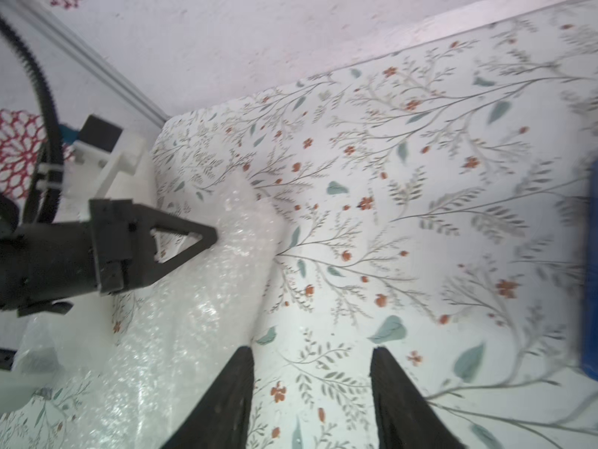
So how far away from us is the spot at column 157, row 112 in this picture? 28.8in
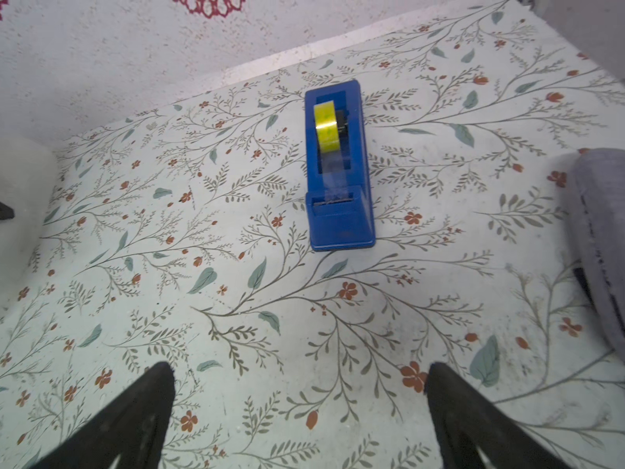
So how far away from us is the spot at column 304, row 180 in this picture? 12.1in
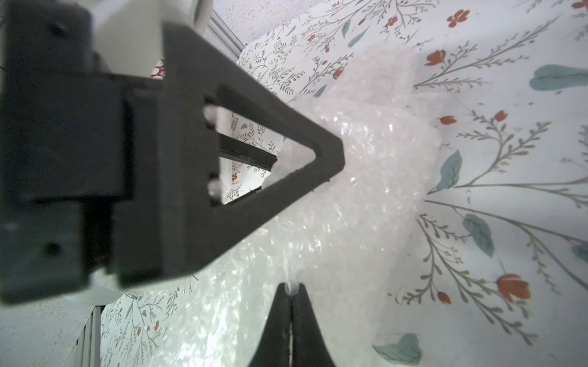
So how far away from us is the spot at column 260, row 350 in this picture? 2.4in
